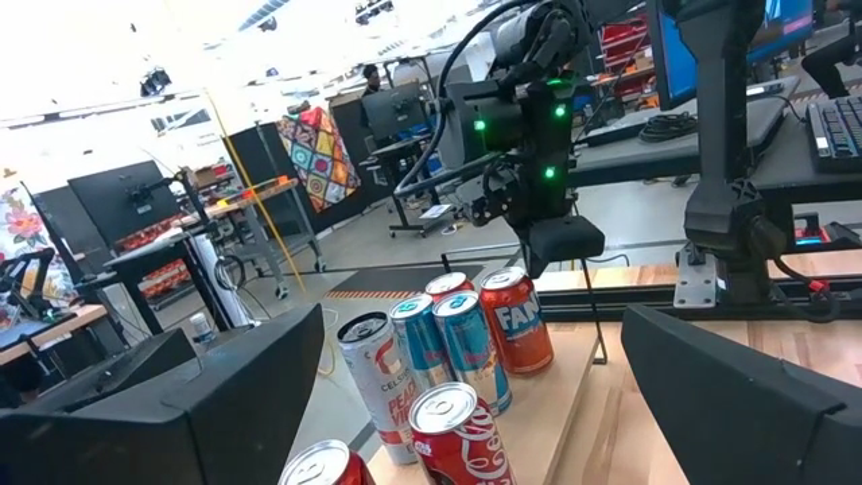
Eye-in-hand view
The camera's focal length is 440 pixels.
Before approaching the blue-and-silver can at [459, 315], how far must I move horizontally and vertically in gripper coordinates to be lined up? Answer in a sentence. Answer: To center the blue-and-silver can at [459, 315] on the tool axis, the gripper moves 0.014 m to the right and 0.163 m down.
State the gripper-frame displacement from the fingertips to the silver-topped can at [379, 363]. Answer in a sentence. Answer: The move is 0.065 m to the left, 0.192 m down and 0.258 m forward.
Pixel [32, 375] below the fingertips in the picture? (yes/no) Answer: Yes.
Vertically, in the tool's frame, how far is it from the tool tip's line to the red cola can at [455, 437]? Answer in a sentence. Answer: Nudge it 0.174 m down.
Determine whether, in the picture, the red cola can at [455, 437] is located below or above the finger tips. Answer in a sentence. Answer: The red cola can at [455, 437] appears below the finger tips in the picture.
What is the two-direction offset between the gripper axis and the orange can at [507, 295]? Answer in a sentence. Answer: The in-plane displacement from the gripper axis to the orange can at [507, 295] amounts to 0.071 m to the right and 0.167 m down.
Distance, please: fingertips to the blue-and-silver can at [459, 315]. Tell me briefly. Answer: 0.341 m.
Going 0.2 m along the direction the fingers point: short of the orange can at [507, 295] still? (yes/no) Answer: yes
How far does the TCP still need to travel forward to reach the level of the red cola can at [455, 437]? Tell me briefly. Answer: 0.144 m along the approach axis.
